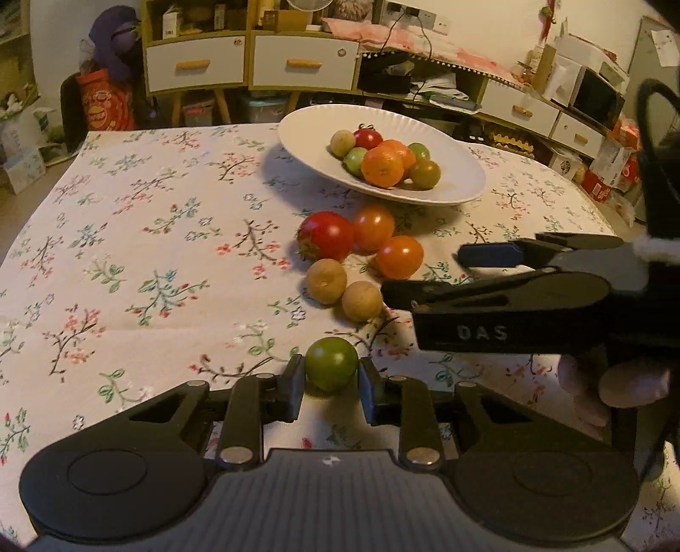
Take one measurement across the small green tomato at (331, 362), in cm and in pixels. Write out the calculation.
True span ≈ 2.8 cm
Edges: (331, 336), (331, 394)
Span in pixels = 394 - 336 = 58 px
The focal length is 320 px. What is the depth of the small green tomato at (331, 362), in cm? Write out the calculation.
Depth = focal length × true span / span in pixels = 320 × 2.8 / 58 = 15.4 cm
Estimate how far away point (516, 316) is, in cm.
10.2
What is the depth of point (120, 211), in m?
0.229
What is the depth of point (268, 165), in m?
0.292
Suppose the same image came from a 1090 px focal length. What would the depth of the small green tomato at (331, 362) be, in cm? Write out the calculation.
Depth = focal length × true span / span in pixels = 1090 × 2.8 / 58 = 52.6 cm
